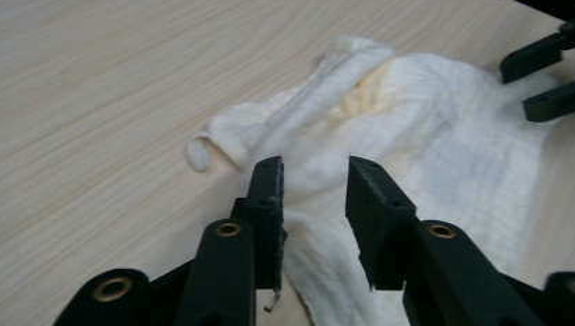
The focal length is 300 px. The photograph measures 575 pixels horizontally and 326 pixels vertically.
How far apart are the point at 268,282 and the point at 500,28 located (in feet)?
1.176

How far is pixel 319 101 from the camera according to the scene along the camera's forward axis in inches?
7.63

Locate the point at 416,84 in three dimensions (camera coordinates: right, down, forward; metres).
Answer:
(0.091, -0.055, 0.212)

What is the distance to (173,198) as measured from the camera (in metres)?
0.175

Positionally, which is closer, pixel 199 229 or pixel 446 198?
pixel 199 229

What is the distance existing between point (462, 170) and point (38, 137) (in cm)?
27.7

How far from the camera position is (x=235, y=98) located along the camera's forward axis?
0.223 m

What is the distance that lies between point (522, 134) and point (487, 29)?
0.137 meters

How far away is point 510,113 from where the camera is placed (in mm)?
236

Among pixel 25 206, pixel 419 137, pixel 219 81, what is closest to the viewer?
pixel 25 206

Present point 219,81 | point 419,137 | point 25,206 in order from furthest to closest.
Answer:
point 219,81 → point 419,137 → point 25,206

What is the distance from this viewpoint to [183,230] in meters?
0.165

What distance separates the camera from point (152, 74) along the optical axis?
0.229 meters

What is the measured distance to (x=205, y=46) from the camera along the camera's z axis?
252 mm

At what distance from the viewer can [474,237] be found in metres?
0.175

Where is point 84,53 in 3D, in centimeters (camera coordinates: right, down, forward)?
(-16.0, -8.6, 23.7)

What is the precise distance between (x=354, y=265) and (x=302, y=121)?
0.089m

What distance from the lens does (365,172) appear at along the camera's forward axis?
9.2cm

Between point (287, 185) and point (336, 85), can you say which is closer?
point (287, 185)

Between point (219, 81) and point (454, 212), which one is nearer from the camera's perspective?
point (454, 212)

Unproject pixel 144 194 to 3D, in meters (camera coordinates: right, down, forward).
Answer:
(-0.083, 0.018, 0.175)

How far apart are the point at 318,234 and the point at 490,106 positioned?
184 millimetres

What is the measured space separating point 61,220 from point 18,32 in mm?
184
